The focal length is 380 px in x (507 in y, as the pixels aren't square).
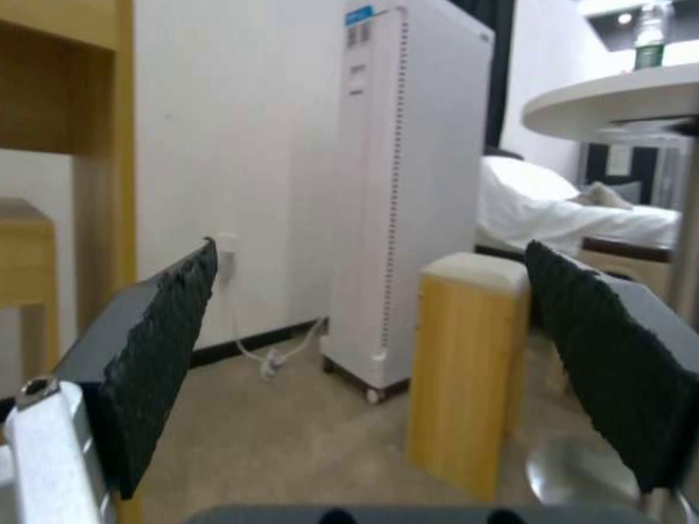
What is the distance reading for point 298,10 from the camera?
5.188ft

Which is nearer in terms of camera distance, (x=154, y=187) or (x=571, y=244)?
(x=154, y=187)

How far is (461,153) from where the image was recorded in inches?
55.15

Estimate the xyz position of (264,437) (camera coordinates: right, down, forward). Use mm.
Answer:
(-248, 381, 1102)

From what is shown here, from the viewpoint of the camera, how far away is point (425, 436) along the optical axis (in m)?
1.029

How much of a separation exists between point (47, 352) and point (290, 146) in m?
1.200

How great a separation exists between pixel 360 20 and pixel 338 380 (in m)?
0.971

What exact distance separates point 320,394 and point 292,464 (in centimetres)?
34.9

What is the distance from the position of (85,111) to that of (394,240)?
2.773 feet

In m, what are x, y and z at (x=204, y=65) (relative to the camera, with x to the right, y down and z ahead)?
(-0.517, -0.525, 1.333)

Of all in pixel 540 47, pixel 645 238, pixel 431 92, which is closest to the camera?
pixel 431 92

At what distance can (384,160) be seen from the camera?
3.899ft

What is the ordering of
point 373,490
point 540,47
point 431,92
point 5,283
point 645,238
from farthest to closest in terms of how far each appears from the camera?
point 540,47
point 645,238
point 431,92
point 373,490
point 5,283

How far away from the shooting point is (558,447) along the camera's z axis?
1.153m

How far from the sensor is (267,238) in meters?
1.622

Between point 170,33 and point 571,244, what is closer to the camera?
point 170,33

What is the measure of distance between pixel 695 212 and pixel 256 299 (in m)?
1.408

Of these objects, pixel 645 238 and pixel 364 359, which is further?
pixel 645 238

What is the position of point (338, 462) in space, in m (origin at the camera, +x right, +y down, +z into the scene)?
(-0.031, 0.408, 1.038)

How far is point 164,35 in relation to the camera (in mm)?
1230

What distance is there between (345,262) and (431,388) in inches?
19.38

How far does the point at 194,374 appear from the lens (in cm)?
138.8

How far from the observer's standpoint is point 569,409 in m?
1.414
